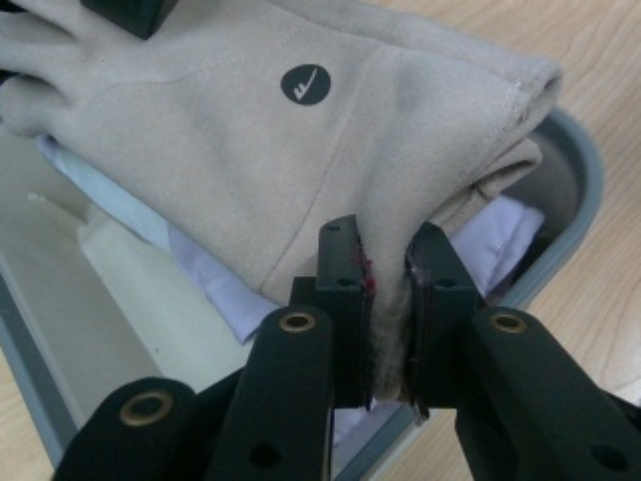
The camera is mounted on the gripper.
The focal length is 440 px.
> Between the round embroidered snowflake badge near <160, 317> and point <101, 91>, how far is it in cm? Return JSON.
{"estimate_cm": null}
> At which pixel can you see the beige glove, and how far away, in cm? Return JSON.
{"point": [243, 149], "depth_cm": 13.1}
> what is distance of point <595, 355> to the camera
(Unit: cm) Return JSON.
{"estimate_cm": 18.1}
